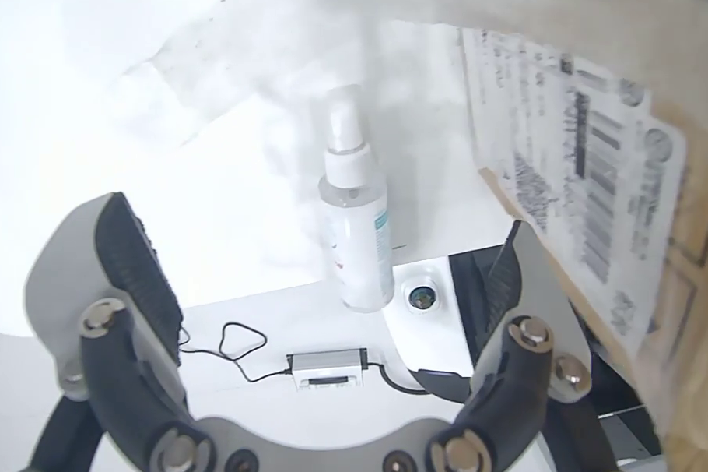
gripper opening for the small spray bottle at (355, 228): 3.8 cm.
length (the small spray bottle at (355, 228)): 14.1 cm.
